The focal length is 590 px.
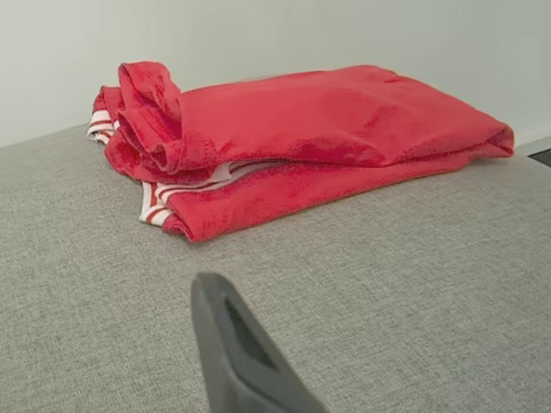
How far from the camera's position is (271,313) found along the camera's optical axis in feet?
0.812

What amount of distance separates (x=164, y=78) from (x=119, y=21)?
29.8 cm

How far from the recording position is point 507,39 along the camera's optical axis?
87.5 cm

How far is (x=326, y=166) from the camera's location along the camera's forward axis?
0.333m

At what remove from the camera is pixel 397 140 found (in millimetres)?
350

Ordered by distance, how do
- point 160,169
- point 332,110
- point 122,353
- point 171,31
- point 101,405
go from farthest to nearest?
1. point 171,31
2. point 332,110
3. point 160,169
4. point 122,353
5. point 101,405

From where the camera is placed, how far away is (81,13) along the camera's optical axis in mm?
591

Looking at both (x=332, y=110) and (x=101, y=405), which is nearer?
(x=101, y=405)

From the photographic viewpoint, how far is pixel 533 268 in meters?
0.278

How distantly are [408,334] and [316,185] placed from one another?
101mm

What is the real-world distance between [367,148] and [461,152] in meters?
0.052

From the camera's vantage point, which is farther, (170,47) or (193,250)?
(170,47)

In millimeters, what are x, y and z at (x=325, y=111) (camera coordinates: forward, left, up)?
(345, -24, 51)

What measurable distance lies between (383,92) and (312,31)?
0.369m

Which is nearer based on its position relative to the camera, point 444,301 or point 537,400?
point 537,400

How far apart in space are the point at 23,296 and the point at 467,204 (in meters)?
0.221

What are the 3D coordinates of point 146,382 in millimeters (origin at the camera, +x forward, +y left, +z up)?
(211, 47, -66)

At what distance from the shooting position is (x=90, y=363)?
21.7 centimetres

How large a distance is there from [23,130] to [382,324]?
0.490m

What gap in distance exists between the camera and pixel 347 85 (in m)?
0.382

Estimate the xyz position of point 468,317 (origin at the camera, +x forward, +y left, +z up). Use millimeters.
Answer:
(250, -72, -44)

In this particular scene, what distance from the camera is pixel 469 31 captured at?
2.757 ft

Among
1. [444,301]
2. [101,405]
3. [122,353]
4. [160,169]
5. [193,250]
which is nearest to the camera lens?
[101,405]
